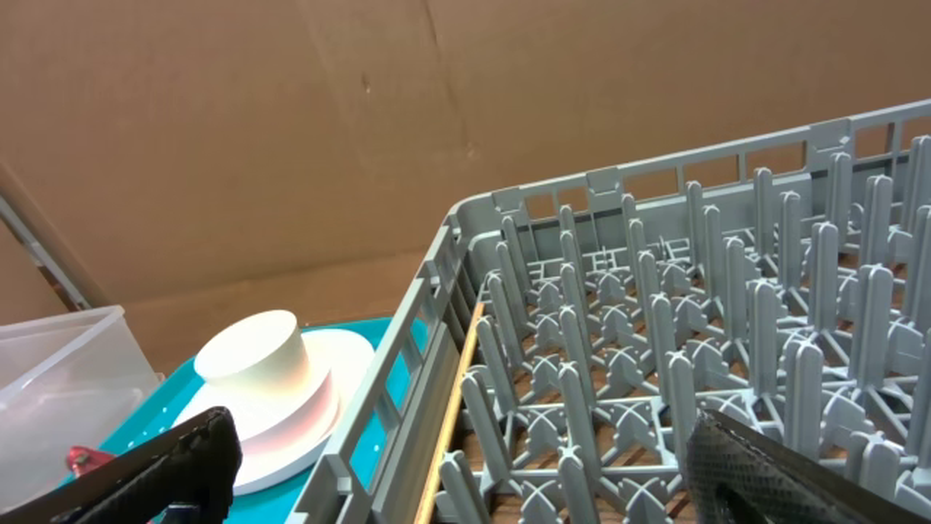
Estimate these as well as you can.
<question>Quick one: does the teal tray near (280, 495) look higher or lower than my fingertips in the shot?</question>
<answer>lower</answer>
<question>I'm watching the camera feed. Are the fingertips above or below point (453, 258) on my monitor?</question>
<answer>below</answer>
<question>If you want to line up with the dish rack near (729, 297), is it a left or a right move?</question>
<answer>right</answer>
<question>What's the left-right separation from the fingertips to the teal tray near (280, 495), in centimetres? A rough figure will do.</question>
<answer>13 left</answer>
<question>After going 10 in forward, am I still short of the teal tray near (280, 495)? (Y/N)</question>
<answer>N</answer>
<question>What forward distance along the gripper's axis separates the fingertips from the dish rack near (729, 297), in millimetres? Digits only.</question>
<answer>212</answer>
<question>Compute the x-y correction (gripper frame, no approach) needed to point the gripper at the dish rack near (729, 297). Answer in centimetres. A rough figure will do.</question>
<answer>18 right / 9 down</answer>
